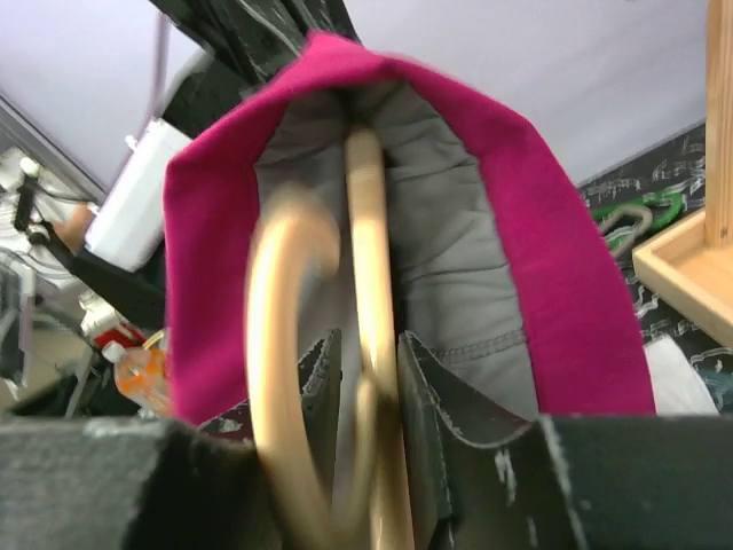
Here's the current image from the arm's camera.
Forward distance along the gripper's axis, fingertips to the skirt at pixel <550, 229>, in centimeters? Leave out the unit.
3.1
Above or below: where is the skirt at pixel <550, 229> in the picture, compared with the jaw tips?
above
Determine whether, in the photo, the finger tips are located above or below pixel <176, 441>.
above
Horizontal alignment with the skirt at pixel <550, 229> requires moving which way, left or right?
right
